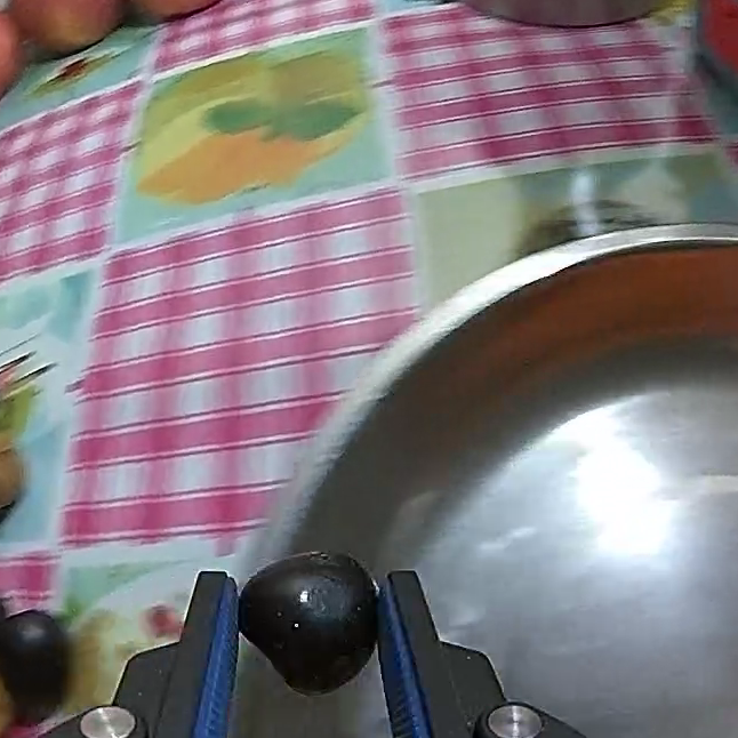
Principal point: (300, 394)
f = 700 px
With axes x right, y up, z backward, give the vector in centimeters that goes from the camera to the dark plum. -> 0.2, -3.6, -12.0
